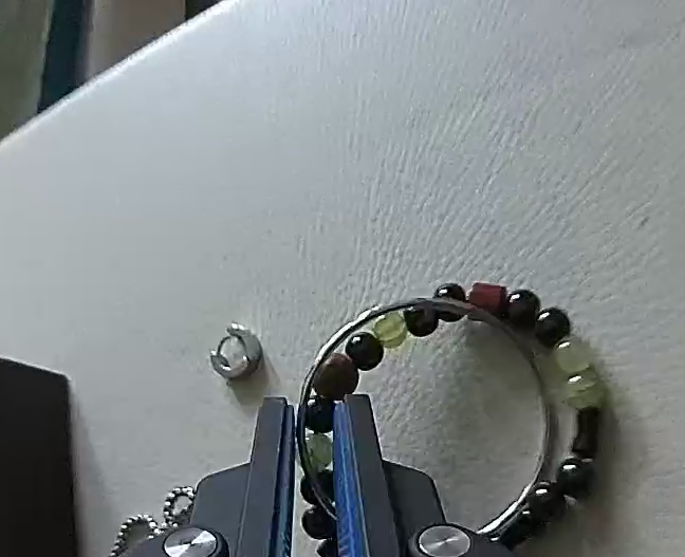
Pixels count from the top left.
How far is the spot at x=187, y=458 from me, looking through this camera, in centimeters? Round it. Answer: The camera is 16 cm from the spot at x=187, y=458.
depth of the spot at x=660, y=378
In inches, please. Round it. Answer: I'd estimate 4 in.
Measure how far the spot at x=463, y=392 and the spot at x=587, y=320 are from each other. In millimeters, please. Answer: Straight line: 29 mm.
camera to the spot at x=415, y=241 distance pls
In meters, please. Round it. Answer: Approximately 0.15 m.
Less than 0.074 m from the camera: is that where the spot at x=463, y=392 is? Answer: No
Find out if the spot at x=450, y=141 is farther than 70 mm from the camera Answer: Yes
